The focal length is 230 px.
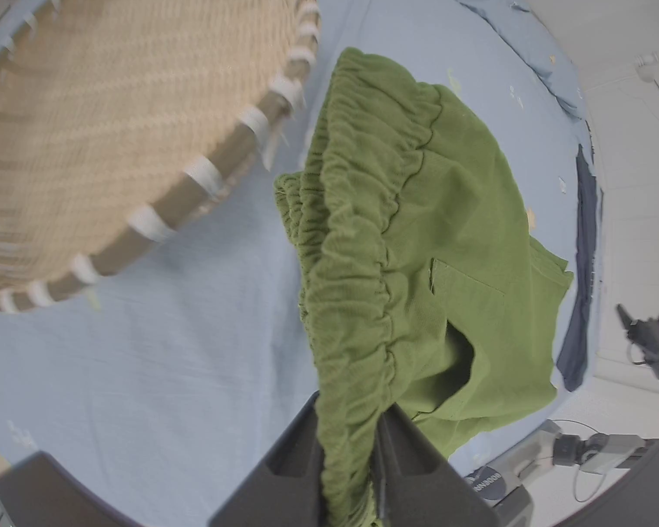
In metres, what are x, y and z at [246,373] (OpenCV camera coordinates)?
(-0.062, 0.079, 0.148)

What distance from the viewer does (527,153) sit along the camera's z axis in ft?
0.901

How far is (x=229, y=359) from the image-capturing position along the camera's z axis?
0.145m

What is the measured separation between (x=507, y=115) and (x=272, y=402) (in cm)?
48.9

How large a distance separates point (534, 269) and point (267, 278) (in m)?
0.359

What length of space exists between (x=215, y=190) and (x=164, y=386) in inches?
5.75

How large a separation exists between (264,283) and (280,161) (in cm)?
8.7

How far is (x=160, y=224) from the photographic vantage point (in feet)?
0.241

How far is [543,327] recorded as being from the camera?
0.892ft

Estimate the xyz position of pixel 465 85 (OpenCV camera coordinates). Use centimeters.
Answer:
(17.7, -24.6, 22.5)

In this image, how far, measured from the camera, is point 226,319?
5.72 inches

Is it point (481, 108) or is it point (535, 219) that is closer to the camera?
point (481, 108)

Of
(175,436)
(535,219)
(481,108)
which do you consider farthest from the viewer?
(535,219)

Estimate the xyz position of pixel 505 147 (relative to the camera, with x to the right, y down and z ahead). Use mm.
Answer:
(251, -173, 250)

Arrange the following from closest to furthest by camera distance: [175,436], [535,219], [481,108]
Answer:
[175,436]
[481,108]
[535,219]

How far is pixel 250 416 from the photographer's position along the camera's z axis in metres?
0.148

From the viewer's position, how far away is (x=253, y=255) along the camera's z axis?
15.0cm

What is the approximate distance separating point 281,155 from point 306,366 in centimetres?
15.7

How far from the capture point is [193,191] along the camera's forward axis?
76 mm

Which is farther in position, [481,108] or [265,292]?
[481,108]

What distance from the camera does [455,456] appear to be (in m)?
0.223

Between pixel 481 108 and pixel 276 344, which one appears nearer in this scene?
pixel 276 344

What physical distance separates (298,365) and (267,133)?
0.492 feet
